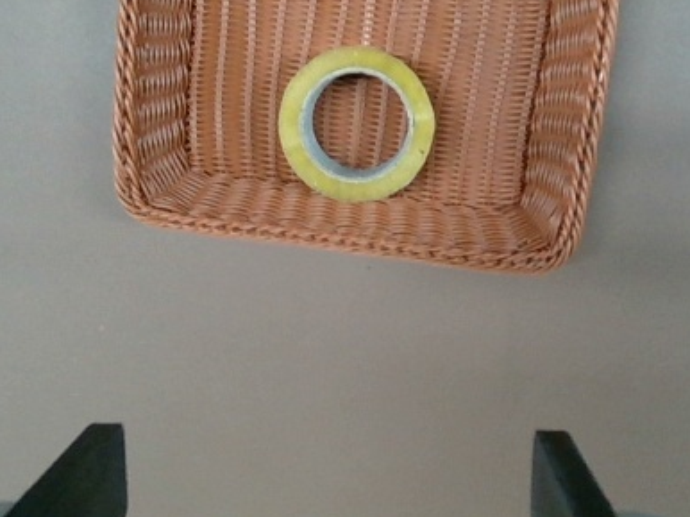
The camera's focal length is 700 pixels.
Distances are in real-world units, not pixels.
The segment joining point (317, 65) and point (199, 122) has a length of 12.2cm.
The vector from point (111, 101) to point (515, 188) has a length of 33.5cm.
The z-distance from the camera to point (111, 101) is 56.2cm.
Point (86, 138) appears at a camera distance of 57.2cm.
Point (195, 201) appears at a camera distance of 54.3cm.
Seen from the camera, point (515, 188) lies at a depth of 55.0cm.
